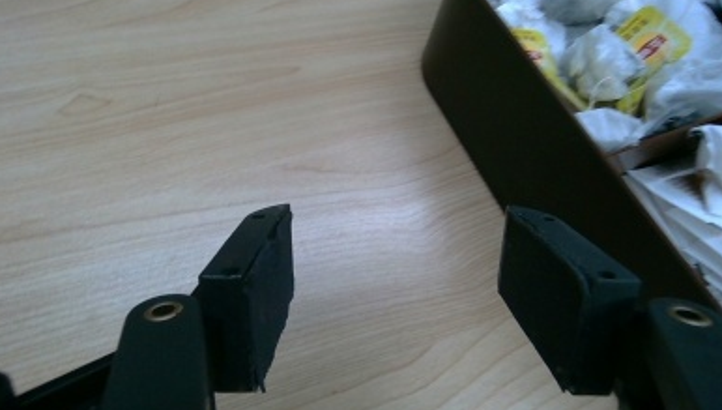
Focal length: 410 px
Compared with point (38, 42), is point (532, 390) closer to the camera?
yep
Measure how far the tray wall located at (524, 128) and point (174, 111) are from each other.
157 mm
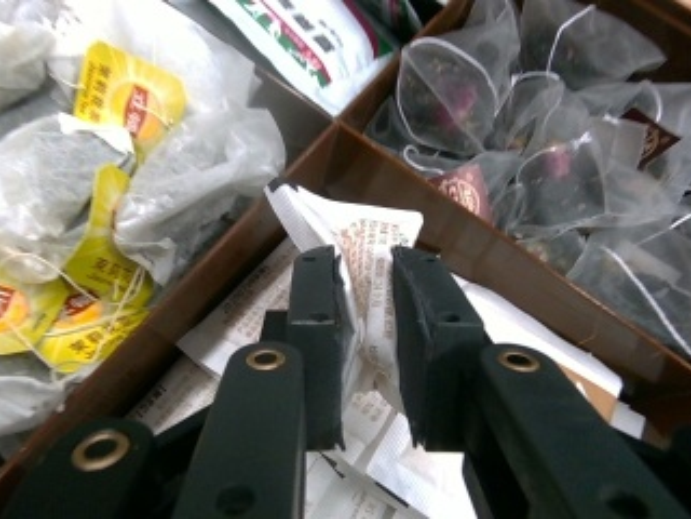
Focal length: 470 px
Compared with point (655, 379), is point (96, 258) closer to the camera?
yep
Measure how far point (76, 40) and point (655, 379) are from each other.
191 mm
